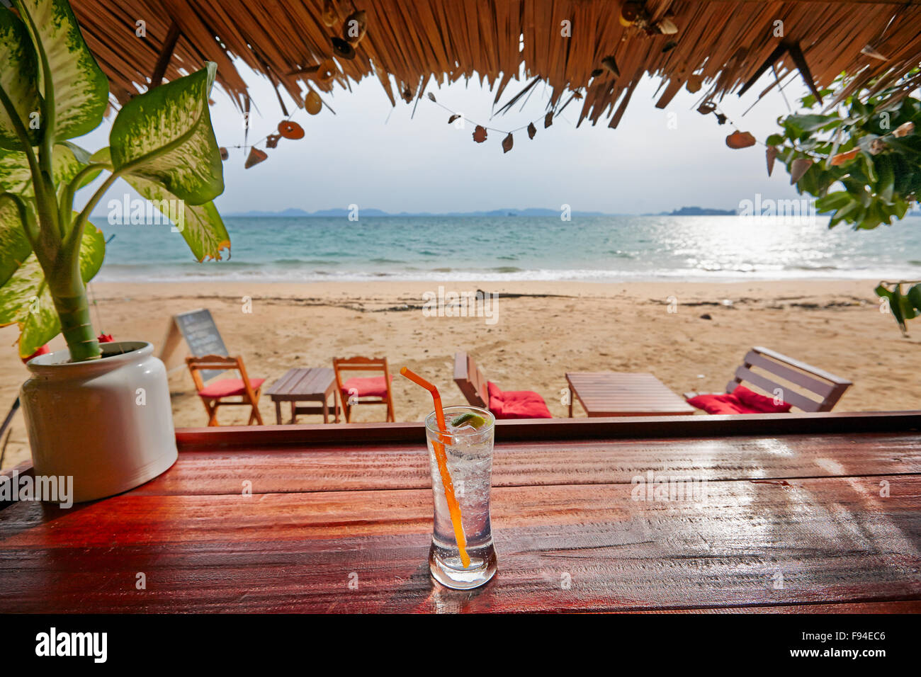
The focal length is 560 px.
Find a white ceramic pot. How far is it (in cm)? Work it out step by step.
Pixel: (100, 418)
Opposite edges: (19, 392), (174, 442)
Size in the image = √((174 − 19)² + (442 − 392)²) = 163 px
True size ≈ 17.0 cm
Depth = focal length × true size / size in the image = 560 × 17.0 / 163 = 58.4 cm
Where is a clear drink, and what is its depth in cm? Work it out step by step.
Pixel: (466, 495)
Opposite edges: (462, 406), (462, 588)
Size in the image = 588 − 406 = 182 px
True size ≈ 16.1 cm
Depth = focal length × true size / size in the image = 560 × 16.1 / 182 = 49.5 cm
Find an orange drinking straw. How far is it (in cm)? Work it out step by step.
Pixel: (444, 464)
Opposite edges: (420, 376), (466, 567)
Size in the image = √((466 − 420)² + (567 − 376)²) = 196 px
True size ≈ 17.2 cm
Depth = focal length × true size / size in the image = 560 × 17.2 / 196 = 49.1 cm
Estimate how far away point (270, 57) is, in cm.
82.0
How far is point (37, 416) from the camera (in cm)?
57.4
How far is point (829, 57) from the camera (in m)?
0.829
